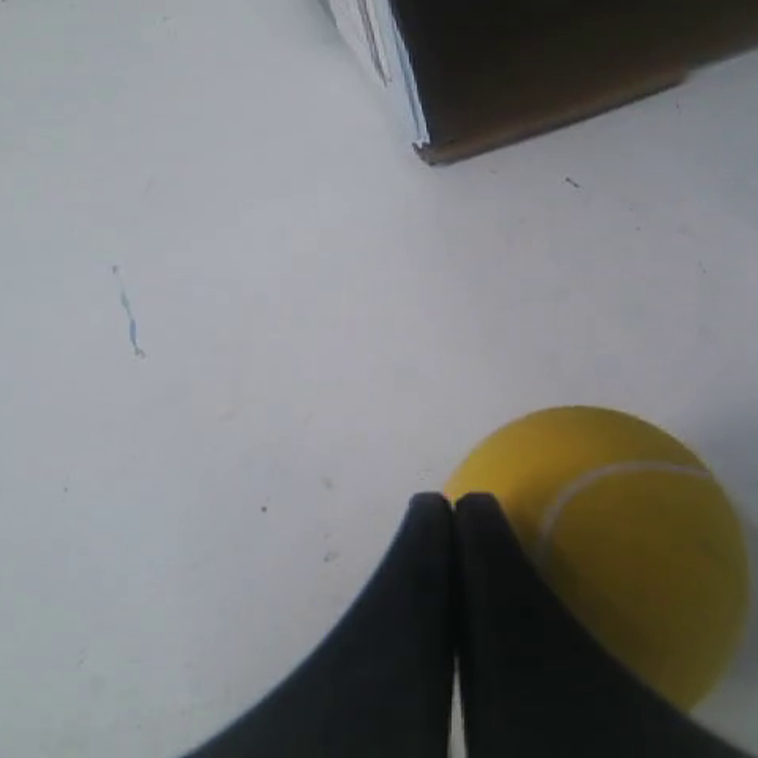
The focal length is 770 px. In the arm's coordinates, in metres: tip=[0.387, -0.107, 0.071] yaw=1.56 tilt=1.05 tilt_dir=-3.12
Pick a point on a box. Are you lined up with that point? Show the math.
Box: pixel (477, 75)
Spot straight below the gripper: (467, 681)
Offset right in the image: about 0.009 m
Offset up in the image: about 0.191 m
Image right, in the arm's axes = (cos(yaw), sin(yaw)) = (cos(1.56), sin(1.56)) = (0.011, 1.000)
Image up, in the arm's axes = (-sin(yaw), cos(yaw)) = (-1.000, 0.011)
Move = offset right * image right + offset up * image up = 0.009 * (0.011, 1.000) + 0.191 * (-1.000, 0.011) = (-0.191, 0.011) m
Goal = tip + move = (0.387, -0.107) + (-0.191, 0.011) = (0.196, -0.096) m
Distance to move = sqrt((-0.191)^2 + 0.011^2) = 0.191 m
Lined up (within 0.02 m)? 0.191 >= 0.02, so no
